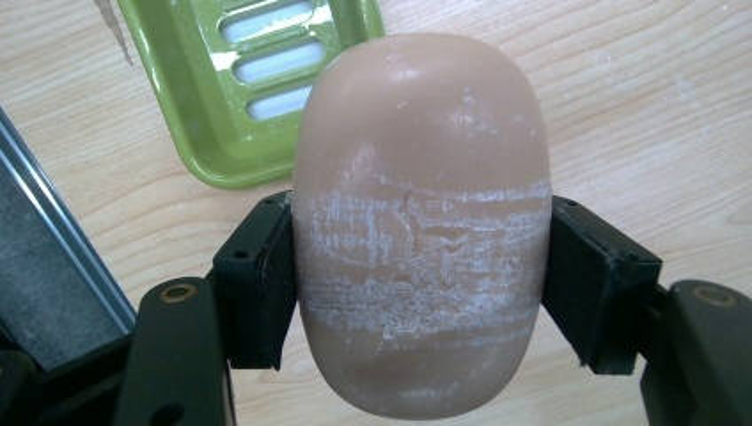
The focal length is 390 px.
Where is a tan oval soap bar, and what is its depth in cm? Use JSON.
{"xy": [421, 183], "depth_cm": 6.7}
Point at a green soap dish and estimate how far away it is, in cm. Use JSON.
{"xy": [236, 55], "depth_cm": 17.3}
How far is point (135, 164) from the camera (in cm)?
19.6
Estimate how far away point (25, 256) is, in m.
0.959
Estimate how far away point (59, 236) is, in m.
0.940
